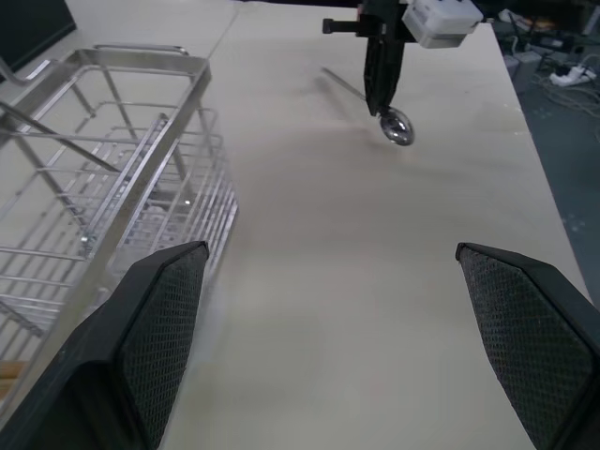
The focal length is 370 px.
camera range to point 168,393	7 cm
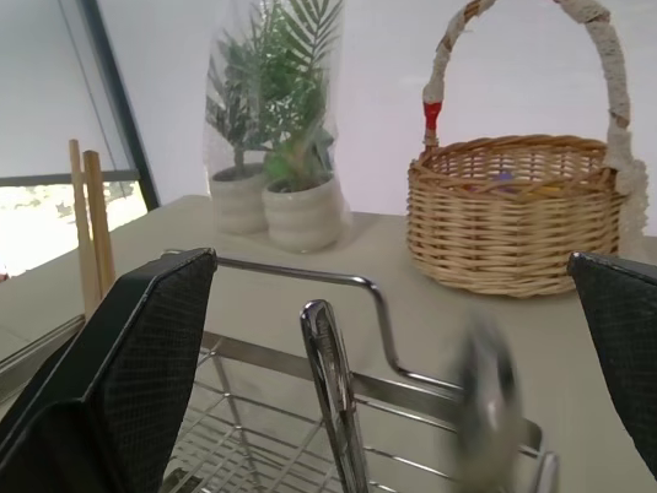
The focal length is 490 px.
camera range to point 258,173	61 cm
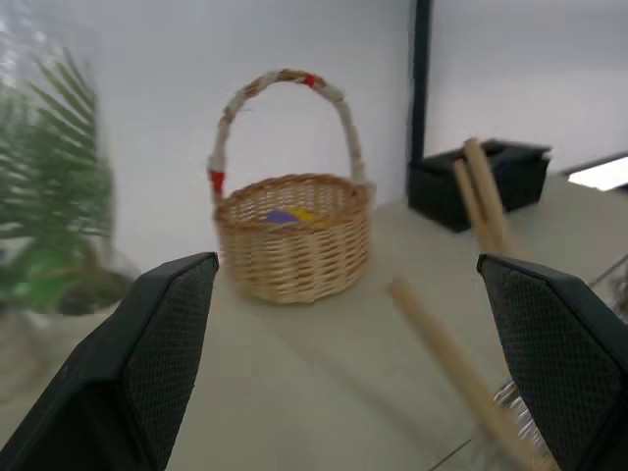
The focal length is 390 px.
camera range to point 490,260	10 cm
